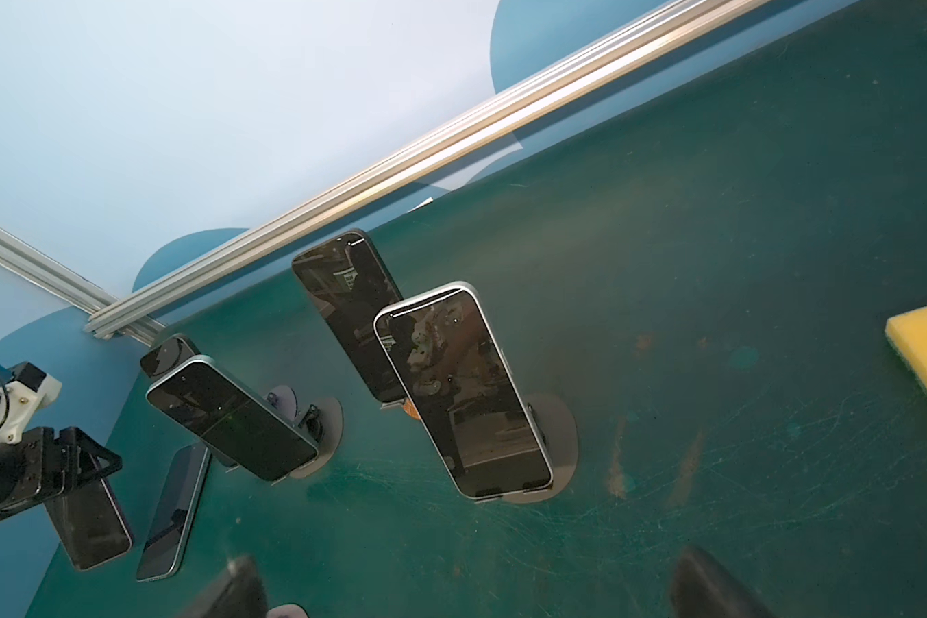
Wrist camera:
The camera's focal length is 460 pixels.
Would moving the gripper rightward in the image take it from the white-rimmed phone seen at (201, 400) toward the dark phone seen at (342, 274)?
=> Yes
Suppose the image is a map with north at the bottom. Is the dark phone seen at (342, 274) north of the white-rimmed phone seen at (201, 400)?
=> No
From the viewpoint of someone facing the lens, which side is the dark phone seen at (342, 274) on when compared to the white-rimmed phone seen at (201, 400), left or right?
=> Left
